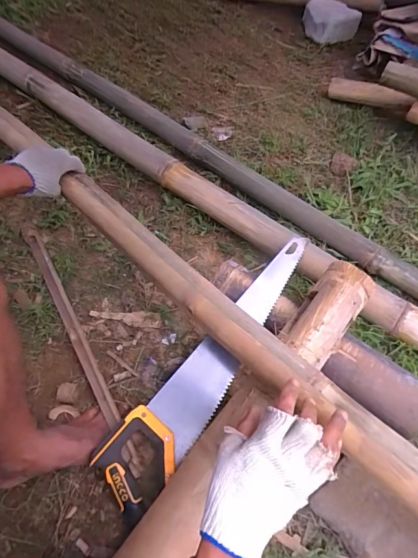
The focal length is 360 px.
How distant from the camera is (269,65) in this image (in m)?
1.322

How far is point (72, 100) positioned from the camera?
1070 mm

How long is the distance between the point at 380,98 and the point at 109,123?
31.81 inches

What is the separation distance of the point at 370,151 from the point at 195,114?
1.783 feet

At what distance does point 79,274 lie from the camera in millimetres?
863

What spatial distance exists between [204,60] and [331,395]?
4.253 ft

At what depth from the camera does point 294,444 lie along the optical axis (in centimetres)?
38.1

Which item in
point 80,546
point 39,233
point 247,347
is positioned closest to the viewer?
point 247,347

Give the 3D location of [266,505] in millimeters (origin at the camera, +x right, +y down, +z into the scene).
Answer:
(57, 227, 366)

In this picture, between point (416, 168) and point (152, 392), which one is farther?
point (416, 168)

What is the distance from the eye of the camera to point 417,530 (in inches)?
19.55

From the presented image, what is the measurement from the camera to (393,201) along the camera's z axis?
3.075 ft

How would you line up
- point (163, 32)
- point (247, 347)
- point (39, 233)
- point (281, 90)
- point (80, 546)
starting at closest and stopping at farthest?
1. point (247, 347)
2. point (80, 546)
3. point (39, 233)
4. point (281, 90)
5. point (163, 32)

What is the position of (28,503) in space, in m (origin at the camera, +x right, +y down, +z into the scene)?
(-0.298, 0.371, 0.605)

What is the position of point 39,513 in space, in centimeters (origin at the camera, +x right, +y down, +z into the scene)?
(-27.9, 38.4, 59.9)

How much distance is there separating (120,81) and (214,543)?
133.6 centimetres

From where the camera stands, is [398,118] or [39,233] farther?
[398,118]

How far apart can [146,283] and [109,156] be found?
0.415 m

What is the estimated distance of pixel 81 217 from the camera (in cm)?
95.9

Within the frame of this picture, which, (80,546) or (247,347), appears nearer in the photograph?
(247,347)

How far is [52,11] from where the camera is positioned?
153.2 cm

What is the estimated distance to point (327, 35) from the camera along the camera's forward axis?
135.5cm

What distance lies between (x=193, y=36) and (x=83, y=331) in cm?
124.0
